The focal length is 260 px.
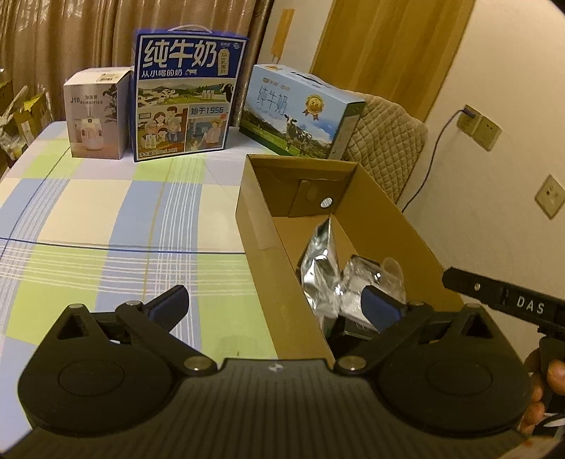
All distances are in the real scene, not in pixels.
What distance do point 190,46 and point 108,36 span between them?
112.6 centimetres

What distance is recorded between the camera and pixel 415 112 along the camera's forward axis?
31.81 inches

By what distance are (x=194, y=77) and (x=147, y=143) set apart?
0.560 feet

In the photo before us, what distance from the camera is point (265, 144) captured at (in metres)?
0.686

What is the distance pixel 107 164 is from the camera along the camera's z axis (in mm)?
483

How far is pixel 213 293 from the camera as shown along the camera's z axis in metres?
0.354

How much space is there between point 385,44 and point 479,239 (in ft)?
2.195

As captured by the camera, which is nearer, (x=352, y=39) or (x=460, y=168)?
(x=352, y=39)

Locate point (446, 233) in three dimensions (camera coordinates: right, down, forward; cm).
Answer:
(59.1, 3.3, 77.5)

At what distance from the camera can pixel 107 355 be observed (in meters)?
0.054

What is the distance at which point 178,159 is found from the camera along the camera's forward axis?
1.828 feet

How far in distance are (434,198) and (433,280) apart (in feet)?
2.128

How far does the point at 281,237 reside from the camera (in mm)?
465

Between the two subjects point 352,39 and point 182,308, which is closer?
point 182,308

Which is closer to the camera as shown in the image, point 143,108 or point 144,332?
point 144,332

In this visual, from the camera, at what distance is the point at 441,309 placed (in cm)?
29.8

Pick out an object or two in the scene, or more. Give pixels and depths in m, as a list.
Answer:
- box (283, 282): 0.272 m
- checked table (106, 219): 0.387 m

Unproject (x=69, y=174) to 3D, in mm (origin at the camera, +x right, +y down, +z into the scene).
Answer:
(-440, -106, 429)
